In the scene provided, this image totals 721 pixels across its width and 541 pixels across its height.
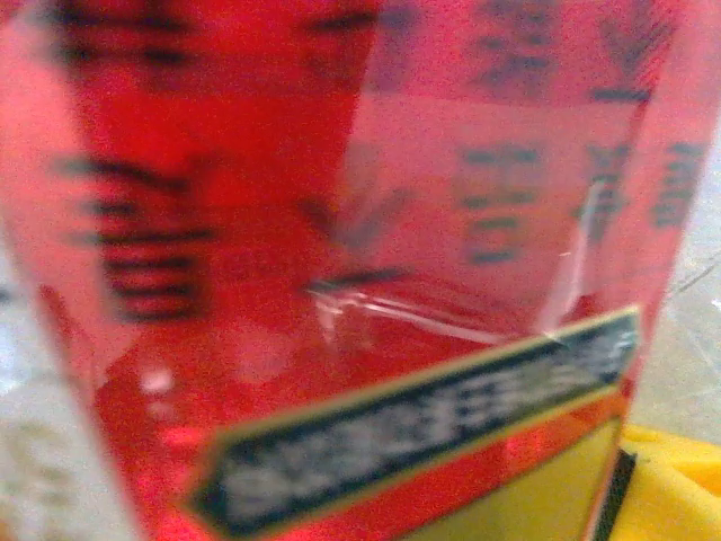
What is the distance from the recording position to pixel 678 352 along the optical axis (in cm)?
8.1

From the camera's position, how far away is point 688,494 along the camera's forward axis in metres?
0.061

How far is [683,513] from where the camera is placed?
0.060 metres

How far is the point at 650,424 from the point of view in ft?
0.280

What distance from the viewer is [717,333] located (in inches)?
3.11

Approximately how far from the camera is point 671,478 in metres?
0.065

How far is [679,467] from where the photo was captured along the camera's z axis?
0.069 metres
